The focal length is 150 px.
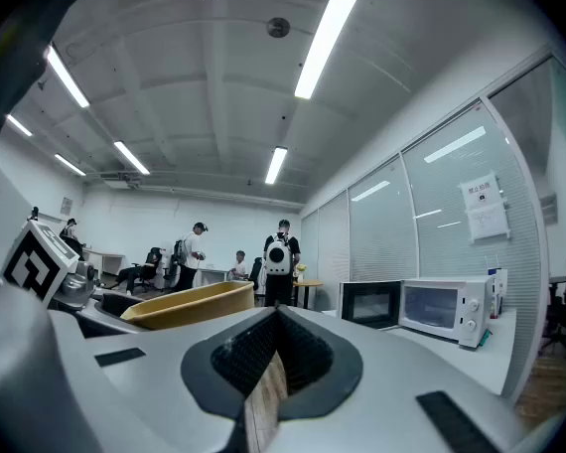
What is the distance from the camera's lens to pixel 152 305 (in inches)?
6.37

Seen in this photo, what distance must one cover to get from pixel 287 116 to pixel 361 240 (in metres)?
2.495

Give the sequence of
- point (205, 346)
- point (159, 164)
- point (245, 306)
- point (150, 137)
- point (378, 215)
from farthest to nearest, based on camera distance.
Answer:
point (159, 164) > point (150, 137) > point (378, 215) > point (245, 306) > point (205, 346)

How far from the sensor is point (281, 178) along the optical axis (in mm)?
4289

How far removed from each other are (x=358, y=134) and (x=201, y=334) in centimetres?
293.6

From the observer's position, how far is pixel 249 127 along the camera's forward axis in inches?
107.50

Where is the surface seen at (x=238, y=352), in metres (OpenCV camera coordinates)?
(-0.021, 0.062, 0.059)

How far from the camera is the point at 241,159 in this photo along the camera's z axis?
144.02 inches

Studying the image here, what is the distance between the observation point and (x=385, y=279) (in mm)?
1463

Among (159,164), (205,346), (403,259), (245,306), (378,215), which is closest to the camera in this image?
(205,346)

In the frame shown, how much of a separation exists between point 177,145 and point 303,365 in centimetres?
447.5

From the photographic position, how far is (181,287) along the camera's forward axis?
2.758 meters

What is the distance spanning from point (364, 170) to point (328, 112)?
1.261 metres

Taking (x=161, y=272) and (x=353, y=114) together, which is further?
(x=161, y=272)

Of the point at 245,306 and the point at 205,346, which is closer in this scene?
the point at 205,346

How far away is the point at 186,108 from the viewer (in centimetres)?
214.7

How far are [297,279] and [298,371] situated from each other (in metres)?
2.467

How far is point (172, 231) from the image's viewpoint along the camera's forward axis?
3.482 m

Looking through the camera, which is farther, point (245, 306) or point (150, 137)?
point (150, 137)

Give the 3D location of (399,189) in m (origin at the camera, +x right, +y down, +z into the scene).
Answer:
(1.306, -0.426, 1.438)

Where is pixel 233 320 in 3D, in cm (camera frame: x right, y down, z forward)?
(-2.9, 5.6, 7.8)

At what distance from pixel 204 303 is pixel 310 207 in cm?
378.5

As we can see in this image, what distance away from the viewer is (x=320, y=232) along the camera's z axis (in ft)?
10.351
